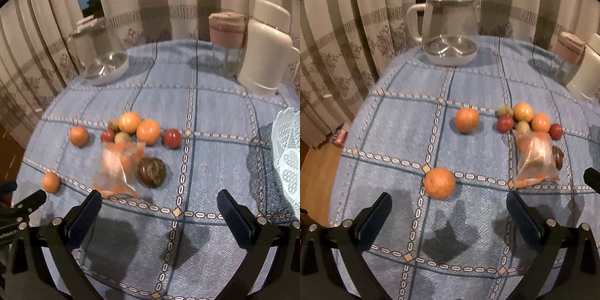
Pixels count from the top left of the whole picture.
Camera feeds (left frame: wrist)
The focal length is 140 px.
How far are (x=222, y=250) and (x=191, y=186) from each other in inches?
4.08

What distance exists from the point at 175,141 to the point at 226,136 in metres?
0.09

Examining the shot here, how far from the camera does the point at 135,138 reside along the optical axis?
0.816 ft

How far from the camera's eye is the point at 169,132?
0.699 feet

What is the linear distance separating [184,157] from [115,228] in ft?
0.49

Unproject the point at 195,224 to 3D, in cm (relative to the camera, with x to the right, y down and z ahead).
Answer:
(5.8, 9.8, 16.1)

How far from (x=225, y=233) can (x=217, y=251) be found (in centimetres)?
2.8

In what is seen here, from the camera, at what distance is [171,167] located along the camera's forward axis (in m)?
0.21

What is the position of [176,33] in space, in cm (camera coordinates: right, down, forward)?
(7.6, -36.8, 32.8)

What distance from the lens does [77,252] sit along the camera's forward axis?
15.8 cm

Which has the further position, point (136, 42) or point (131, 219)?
point (136, 42)

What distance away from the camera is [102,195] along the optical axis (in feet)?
0.67

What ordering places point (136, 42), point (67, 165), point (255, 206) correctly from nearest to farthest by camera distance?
point (255, 206)
point (67, 165)
point (136, 42)

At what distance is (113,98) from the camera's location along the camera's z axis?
1.037 feet

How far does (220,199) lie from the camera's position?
9.7 centimetres

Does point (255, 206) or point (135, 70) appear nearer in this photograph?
point (255, 206)

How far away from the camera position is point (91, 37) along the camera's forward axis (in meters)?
0.31

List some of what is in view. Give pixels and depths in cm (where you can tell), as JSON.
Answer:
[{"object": "white thermos jug", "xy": [267, 48]}, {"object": "brown wrinkled fruit", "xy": [152, 175], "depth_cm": 18.7}, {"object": "pink lid", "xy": [227, 44], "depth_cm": 21.1}, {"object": "clear plastic bag", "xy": [119, 168]}, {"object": "glass jug", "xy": [101, 50]}]
